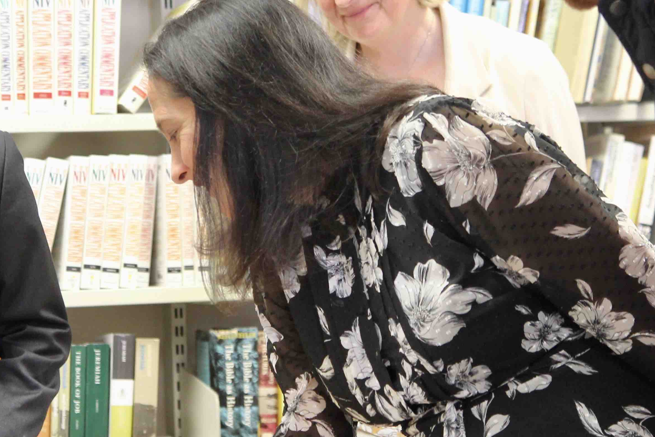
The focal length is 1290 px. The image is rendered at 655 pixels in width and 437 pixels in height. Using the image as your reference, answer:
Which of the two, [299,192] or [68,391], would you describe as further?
[68,391]

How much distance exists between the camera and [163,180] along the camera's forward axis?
10.1 feet

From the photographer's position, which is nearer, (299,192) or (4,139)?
(299,192)

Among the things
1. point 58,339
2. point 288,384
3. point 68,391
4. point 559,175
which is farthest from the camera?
point 68,391

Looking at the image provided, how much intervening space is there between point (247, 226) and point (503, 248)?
1.03 ft

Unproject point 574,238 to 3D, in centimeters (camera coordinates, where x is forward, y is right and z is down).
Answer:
(126, 24, 2)

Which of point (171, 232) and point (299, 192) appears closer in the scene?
point (299, 192)

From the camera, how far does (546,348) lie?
132 cm

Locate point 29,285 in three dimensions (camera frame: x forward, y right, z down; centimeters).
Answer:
(210, -49, 11)

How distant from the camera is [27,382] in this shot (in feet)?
6.77

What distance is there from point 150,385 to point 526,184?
2009mm

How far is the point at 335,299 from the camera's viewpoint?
56.3 inches

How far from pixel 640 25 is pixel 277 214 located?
19.3 inches

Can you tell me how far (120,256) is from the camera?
307 cm

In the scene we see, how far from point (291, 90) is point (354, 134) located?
0.29ft

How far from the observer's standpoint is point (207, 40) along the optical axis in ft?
4.73

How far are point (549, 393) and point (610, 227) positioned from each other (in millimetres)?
181

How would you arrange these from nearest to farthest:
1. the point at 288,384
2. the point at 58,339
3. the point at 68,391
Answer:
1. the point at 288,384
2. the point at 58,339
3. the point at 68,391

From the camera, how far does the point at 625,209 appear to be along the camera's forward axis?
3.40 m

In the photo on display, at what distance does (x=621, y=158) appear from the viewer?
337 cm

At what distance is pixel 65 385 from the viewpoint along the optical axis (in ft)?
10.0

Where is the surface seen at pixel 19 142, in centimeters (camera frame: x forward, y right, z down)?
(322, -77, -19)

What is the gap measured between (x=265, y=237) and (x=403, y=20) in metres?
1.09
